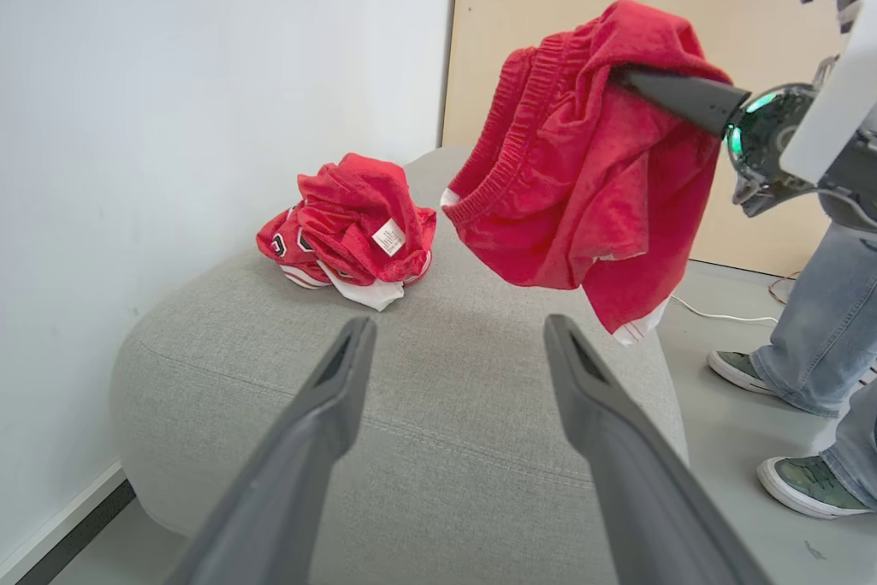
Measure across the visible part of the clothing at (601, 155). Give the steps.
Physical span ≈ 14.2 cm
Edge pixels: (492, 105), (705, 204)
Span in the image = √((705 − 492)² + (204 − 105)²) = 235 px
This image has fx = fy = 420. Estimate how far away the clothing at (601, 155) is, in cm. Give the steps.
Depth = focal length × physical span ÷ span in the image = 420 × 14.2 ÷ 235 = 25.4 cm
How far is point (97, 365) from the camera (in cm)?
49.4
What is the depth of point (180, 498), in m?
0.40
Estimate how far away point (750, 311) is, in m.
1.31
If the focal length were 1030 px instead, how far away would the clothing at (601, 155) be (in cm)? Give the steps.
Depth = focal length × physical span ÷ span in the image = 1030 × 14.2 ÷ 235 = 62.2 cm
